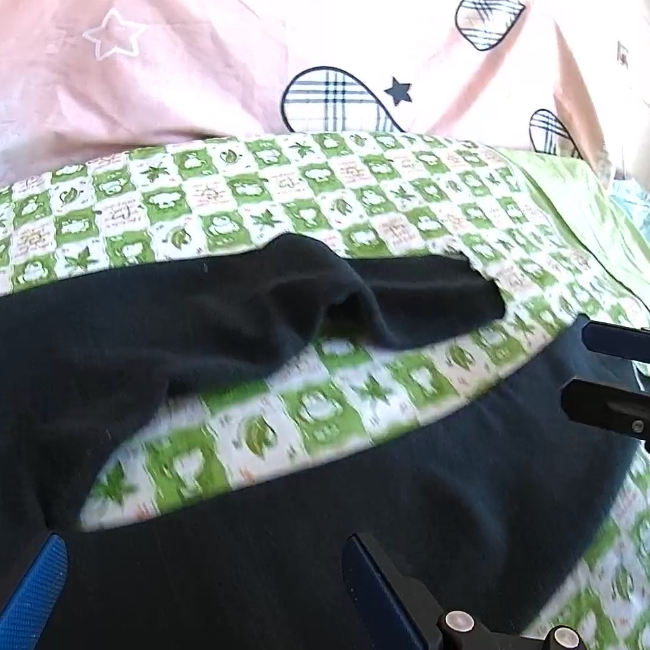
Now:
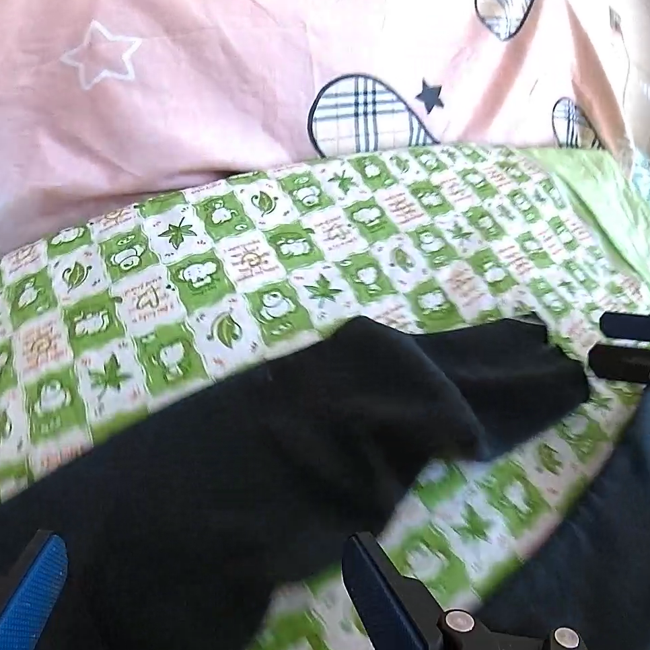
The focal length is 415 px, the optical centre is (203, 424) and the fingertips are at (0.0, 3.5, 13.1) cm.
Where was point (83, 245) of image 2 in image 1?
[80, 177]
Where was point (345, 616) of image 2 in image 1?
[238, 436]
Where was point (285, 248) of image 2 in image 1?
[240, 189]
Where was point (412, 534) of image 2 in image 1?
[310, 385]
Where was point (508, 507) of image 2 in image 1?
[412, 385]
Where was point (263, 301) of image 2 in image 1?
[213, 222]
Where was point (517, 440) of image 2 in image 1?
[429, 339]
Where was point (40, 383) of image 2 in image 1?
[26, 263]
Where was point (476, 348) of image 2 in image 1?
[397, 270]
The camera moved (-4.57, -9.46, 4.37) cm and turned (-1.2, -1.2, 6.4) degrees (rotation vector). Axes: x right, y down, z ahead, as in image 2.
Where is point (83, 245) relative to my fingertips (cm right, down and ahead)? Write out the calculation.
Match in image 1: (80, 177)
Lens distortion: too large to triangulate
Estimated depth ≈ 29.8 cm
Right of the camera ≈ -9.5 cm
Down from the camera ≈ -14.2 cm
Offset = (right, down, depth) - fingertips = (-9.5, -14.2, 29.8) - (0.0, 3.5, 13.1) = (-9.5, -17.7, 16.7) cm
Would closing now pinch that exact spot? no
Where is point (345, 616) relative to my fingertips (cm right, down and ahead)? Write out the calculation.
Match in image 1: (238, 436)
Lens distortion: too large to triangulate
Estimated depth ≈ 17.8 cm
Right of the camera ≈ 6.9 cm
Down from the camera ≈ 9.3 cm
Offset = (right, down, depth) - fingertips = (6.9, 9.3, 17.8) - (0.0, 3.5, 13.1) = (6.9, 5.8, 4.7) cm
Would closing now pinch that exact spot? no
